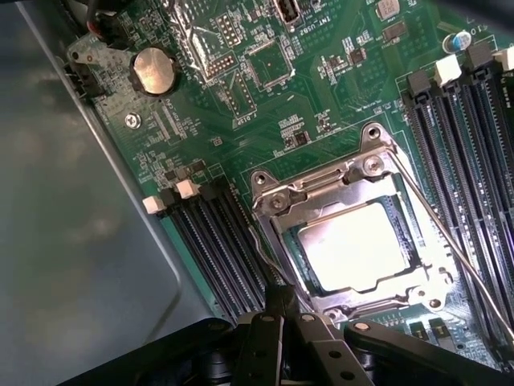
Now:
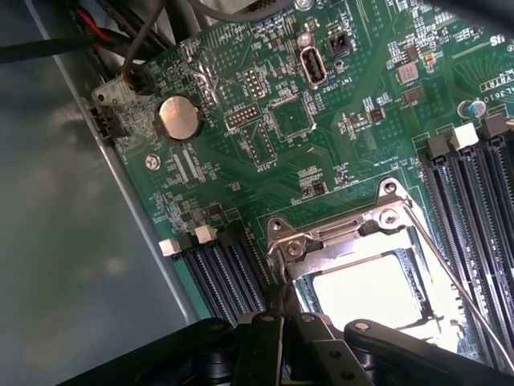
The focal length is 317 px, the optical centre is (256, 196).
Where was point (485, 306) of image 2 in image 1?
[473, 253]
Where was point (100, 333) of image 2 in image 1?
[85, 285]
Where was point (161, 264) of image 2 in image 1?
[148, 223]
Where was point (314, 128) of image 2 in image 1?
[293, 74]
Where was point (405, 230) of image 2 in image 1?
[389, 176]
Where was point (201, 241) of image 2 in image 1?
[183, 196]
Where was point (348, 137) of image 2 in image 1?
[328, 82]
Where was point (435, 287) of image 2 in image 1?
[422, 235]
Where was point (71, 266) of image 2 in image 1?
[50, 221]
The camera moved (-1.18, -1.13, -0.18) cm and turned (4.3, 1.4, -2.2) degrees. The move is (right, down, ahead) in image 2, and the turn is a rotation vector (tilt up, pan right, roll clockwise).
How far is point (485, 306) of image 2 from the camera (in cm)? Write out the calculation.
Match in image 1: (473, 253)
Lens distortion: small
Corrected for the turn = (473, 253) rotated by (-4.3, -1.4, 2.2) degrees = (463, 285)
Shift in x = 463 - 485 = -22 px
Pixels from centre = 463 - 256 = 207 px
Depth = (focal length · move right - pixels from centre · move ahead) / shift = (317 · (-1.18) - 207 · (-0.18)) / (-22) = (-374.06 - (-37.26)) / (-22) = -336.8 / (-22) = 15.3 cm
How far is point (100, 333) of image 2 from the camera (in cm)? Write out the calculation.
Match in image 1: (85, 285)
Lens distortion: small
Corrected for the turn = (85, 285) rotated by (-4.3, -1.4, 2.2) degrees = (67, 306)
Shift in x = 67 - 100 = -33 px
Pixels from centre = 67 - 256 = -189 px
Depth = (focal length · move right - pixels from centre · move ahead) / shift = (317 · (-1.18) - (-189) · (-0.18)) / (-33) = (-374.06 - 34.02) / (-33) = -408.08 / (-33) = 12.4 cm
